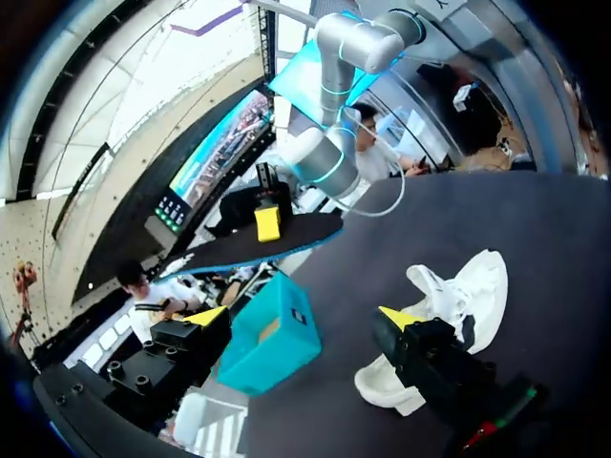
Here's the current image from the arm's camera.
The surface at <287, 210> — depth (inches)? I'd estimate 11.9 inches.
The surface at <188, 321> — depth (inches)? I'd estimate 3.0 inches.
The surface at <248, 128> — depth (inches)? I'd estimate 241.3 inches.
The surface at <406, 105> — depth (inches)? I'd estimate 72.1 inches.
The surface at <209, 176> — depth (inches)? I'd estimate 245.6 inches.
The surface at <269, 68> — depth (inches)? I'd estimate 188.6 inches.
